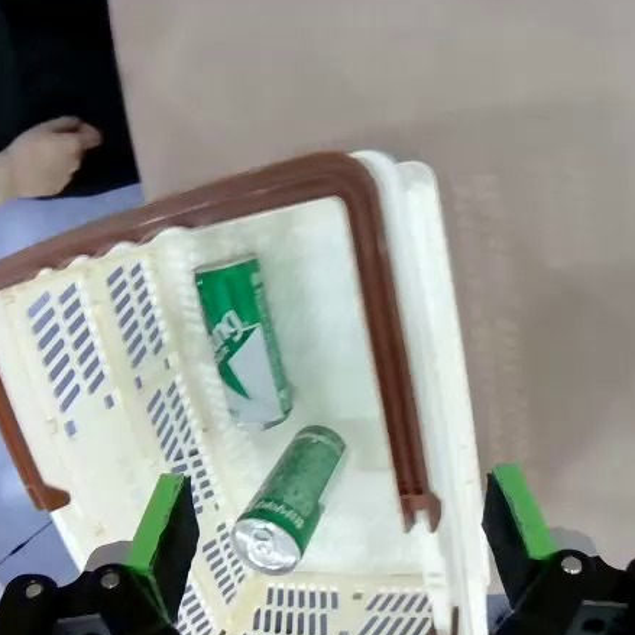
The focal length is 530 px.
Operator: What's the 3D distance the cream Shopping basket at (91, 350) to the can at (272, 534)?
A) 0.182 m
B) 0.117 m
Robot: A
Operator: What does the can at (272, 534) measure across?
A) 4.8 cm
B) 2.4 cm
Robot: A
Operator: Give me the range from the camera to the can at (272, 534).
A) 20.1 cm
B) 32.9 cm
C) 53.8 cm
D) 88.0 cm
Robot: B
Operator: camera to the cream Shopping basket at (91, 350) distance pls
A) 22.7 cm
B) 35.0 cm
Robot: B
